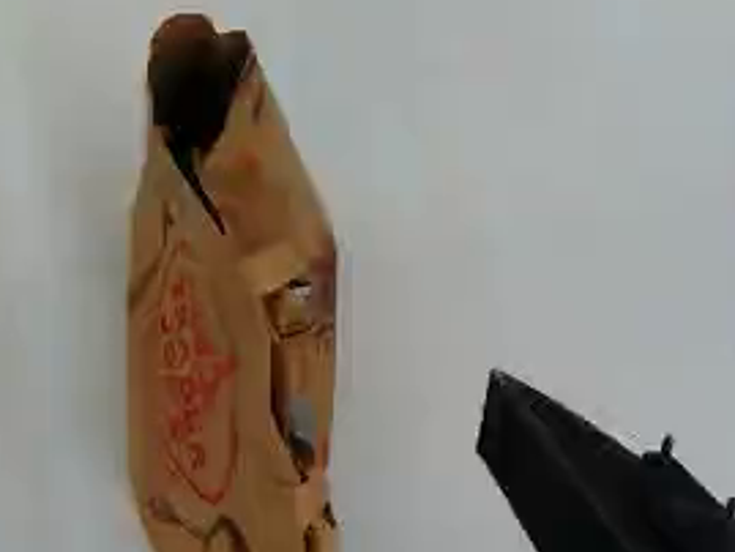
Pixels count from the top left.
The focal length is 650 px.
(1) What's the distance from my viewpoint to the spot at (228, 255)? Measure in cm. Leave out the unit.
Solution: 33.2
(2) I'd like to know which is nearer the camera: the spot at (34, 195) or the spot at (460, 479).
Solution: spot at (34, 195)
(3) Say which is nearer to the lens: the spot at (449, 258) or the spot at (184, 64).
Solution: spot at (184, 64)
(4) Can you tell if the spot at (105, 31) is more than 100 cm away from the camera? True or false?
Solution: false
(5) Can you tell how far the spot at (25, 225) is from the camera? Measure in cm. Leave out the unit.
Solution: 59.7
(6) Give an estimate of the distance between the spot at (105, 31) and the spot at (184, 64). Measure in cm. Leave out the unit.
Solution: 36.9
